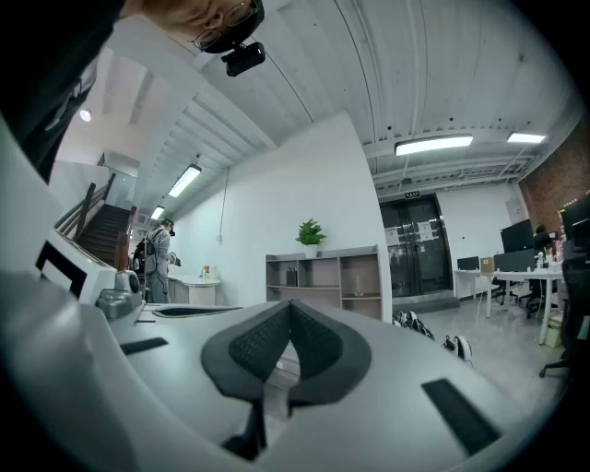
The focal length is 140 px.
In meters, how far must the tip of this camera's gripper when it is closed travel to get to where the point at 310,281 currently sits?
1.043

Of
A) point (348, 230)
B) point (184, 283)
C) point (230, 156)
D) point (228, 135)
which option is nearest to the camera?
point (348, 230)

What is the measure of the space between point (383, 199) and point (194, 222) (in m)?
4.434

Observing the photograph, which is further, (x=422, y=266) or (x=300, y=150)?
(x=422, y=266)

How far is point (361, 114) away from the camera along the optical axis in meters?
1.315

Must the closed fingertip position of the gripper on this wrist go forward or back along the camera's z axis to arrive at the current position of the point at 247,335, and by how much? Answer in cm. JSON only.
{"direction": "back", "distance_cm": 4.5}

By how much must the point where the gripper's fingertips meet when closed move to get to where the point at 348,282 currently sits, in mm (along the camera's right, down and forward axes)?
(395, 303, 831)

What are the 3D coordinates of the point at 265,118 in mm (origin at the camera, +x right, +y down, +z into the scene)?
(-353, -1391, 1384)

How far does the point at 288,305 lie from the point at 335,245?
98.7 centimetres

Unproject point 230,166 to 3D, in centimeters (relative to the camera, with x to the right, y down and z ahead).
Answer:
(-109.9, -114.7, 212.6)

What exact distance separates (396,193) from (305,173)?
2.626 meters

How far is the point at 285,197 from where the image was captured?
1372mm

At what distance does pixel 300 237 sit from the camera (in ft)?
3.418

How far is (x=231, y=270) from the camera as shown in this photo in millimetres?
1581

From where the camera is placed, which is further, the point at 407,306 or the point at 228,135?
the point at 407,306

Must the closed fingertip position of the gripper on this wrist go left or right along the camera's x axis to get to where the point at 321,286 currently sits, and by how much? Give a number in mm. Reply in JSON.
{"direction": "right", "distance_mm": 203}

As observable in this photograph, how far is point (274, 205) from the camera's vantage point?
1425 millimetres

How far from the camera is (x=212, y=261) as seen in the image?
184.6 cm

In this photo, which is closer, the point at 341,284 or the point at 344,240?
the point at 341,284

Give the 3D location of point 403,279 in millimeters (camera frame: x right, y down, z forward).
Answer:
(2601, 1120, 2762)

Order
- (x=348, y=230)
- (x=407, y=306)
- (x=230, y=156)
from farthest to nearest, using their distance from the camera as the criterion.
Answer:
(x=407, y=306)
(x=230, y=156)
(x=348, y=230)

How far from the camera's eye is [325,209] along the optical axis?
1.132 meters

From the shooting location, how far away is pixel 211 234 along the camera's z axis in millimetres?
1983

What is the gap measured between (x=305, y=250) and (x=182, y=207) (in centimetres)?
381.4

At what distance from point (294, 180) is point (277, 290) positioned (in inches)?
42.75

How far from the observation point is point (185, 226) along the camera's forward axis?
2698 mm

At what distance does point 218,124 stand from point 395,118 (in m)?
2.289
